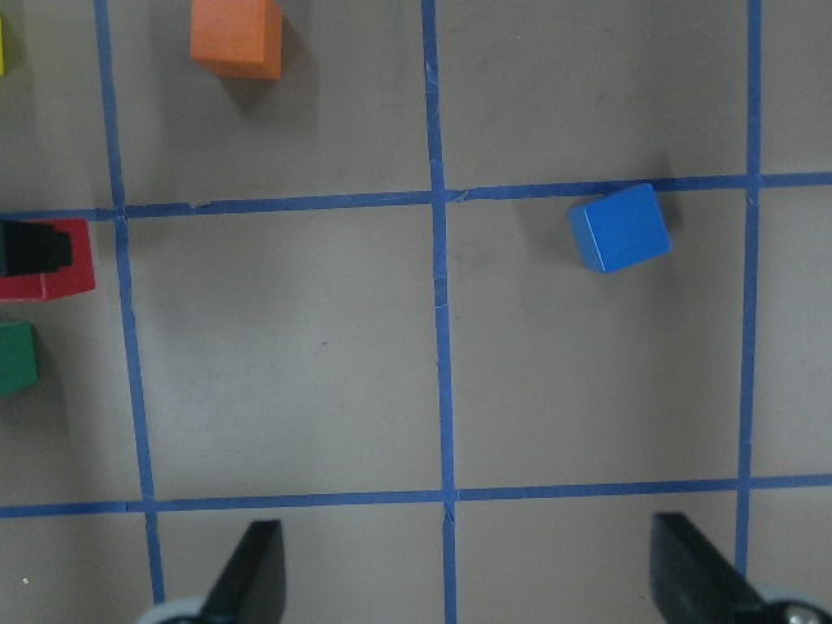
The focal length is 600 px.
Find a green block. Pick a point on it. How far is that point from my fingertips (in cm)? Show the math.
Where the fingertips would meet: pixel (464, 533), depth ≈ 16.0 cm
Green block: pixel (18, 364), depth ≈ 45.7 cm
Forward = object depth - fingertip depth = 45.7 - 16.0 = 29.7 cm
Right of the fingertips ≈ -32.0 cm
Down from the fingertips ≈ -1.7 cm
Distance = √(forward² + right² + down²) = √(29.7² + (-32.0)² + (-1.7)²) = 43.7 cm
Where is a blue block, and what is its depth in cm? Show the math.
Location: (619, 230)
Edges: (577, 244), (662, 216)
Apparent size = √((662 - 577)² + (244 - 216)²) = 89 px
Physical size ≈ 6.2 cm
Depth = focal length × physical size / apparent size = 600 × 6.2 / 89 = 41.8 cm
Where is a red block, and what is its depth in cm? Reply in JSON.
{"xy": [76, 278], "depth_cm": 39.7}
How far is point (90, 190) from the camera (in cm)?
46.1
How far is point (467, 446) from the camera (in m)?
0.483
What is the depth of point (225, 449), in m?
0.486
